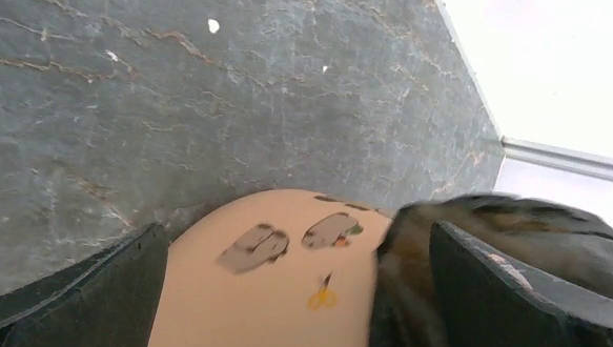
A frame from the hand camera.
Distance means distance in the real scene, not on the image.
Q1. Let me check the distance from the spot at (x=110, y=106) to the spot at (x=174, y=236).
A1. 76 mm

Q2. In three-dimensional space, how far apart are the spot at (x=33, y=186) and the spot at (x=142, y=42)?
A2. 73 mm

Q3. What's the camera depth reading for the spot at (x=352, y=195)?
A3. 373 mm

Q4. please estimate depth for the spot at (x=217, y=118)
A4. 238 mm

Q5. Straight-line distance, the spot at (x=352, y=195) to the spot at (x=227, y=210)?
A5. 151 mm

Q6. Roughly how much farther back than the spot at (x=142, y=42) is the spot at (x=174, y=236)?
A6. 40 mm

Q7. Can you tell me which is farther away, the spot at (x=227, y=210) or the spot at (x=33, y=186)?
A7. The spot at (x=227, y=210)

